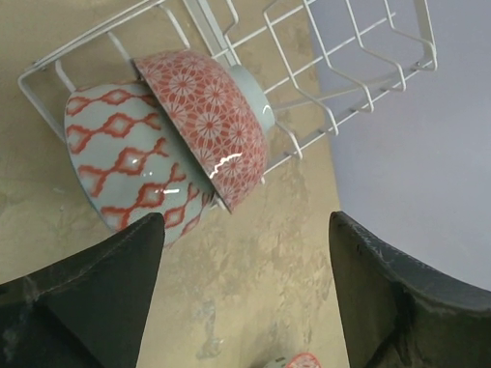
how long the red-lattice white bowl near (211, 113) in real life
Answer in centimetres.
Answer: 9.1 centimeters
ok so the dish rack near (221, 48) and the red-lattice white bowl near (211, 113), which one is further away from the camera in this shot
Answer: the dish rack
